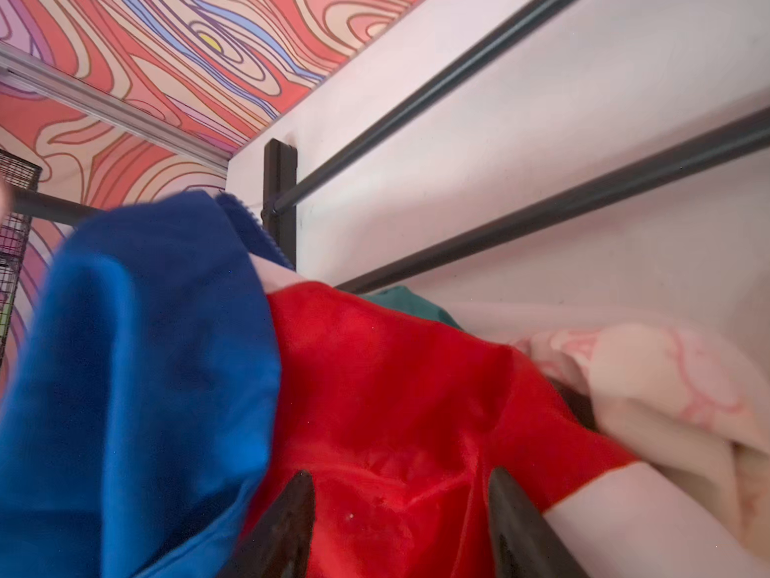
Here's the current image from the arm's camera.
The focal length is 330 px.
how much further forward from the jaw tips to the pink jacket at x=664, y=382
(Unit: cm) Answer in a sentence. The along-axis distance from the fingertips to the pink jacket at x=664, y=382 works out to 1.2 cm.
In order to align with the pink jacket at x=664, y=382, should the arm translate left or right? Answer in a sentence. Relative to the gripper, the pink jacket at x=664, y=382 is on the right.
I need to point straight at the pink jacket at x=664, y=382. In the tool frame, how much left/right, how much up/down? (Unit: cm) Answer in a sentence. The in-plane displacement from the gripper axis to the pink jacket at x=664, y=382 amounts to 7.3 cm right and 2.6 cm up.
